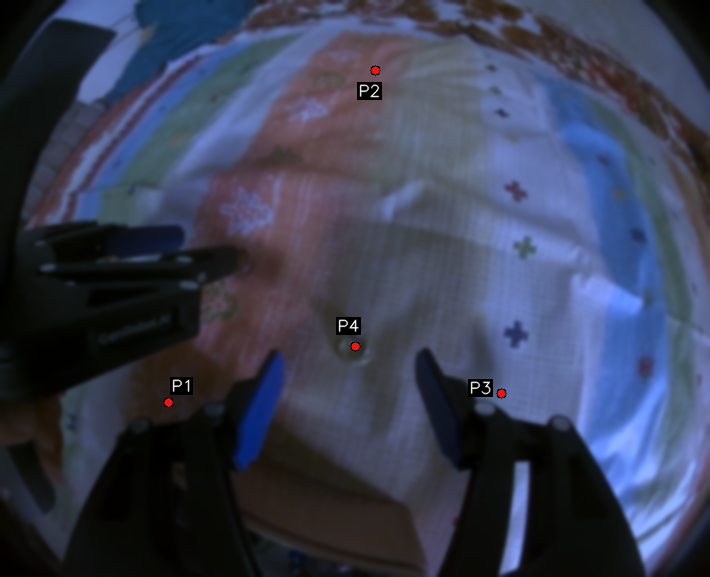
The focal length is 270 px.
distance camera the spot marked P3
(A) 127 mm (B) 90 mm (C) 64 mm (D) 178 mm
A
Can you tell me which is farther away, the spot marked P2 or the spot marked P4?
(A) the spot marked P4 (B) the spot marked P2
B
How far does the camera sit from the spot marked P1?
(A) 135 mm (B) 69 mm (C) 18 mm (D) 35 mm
A
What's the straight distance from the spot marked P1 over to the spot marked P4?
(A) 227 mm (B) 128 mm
B
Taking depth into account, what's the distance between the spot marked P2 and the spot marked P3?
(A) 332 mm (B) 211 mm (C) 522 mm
A
